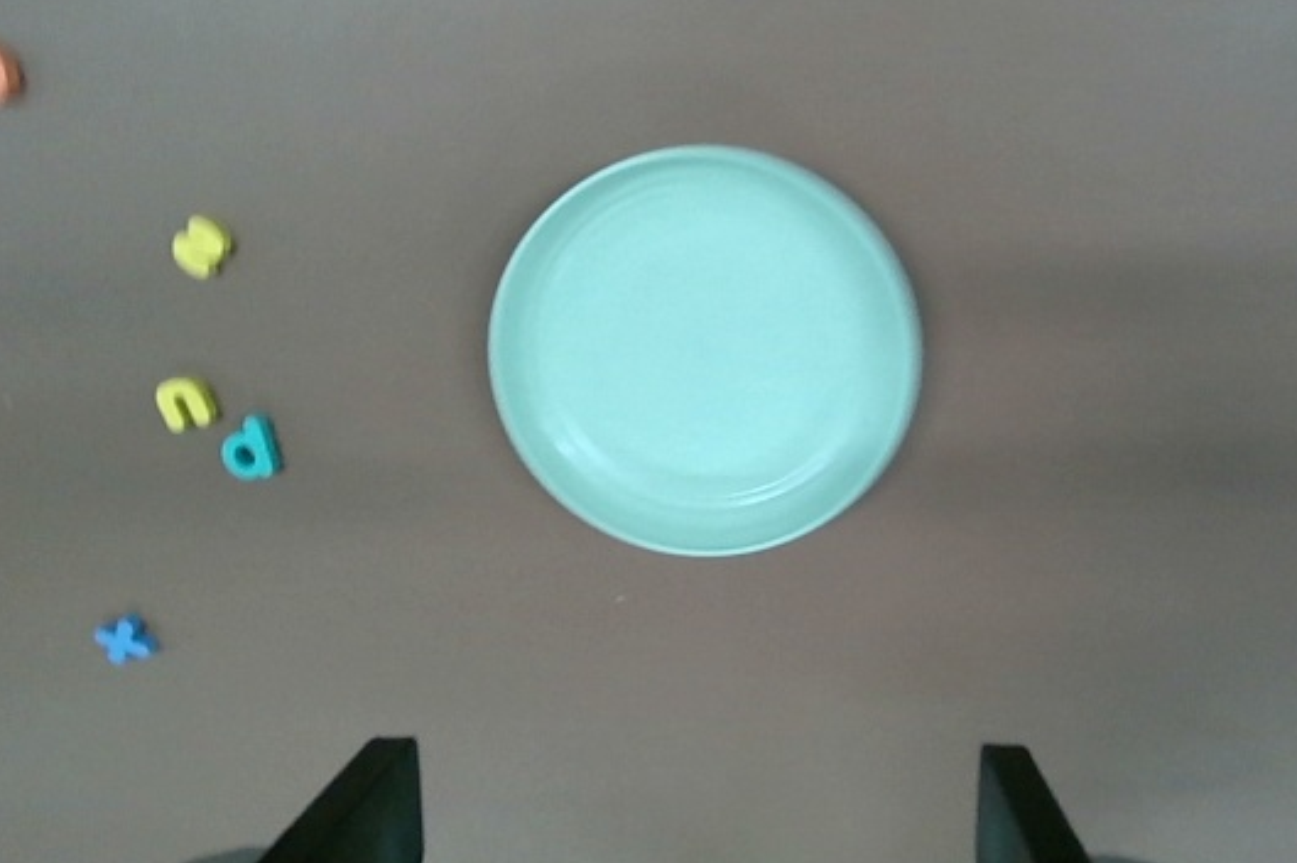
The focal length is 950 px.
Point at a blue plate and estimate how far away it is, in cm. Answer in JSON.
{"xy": [707, 344], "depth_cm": 46.1}
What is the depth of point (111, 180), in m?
0.443
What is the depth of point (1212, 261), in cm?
44.9
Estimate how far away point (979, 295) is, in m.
0.457
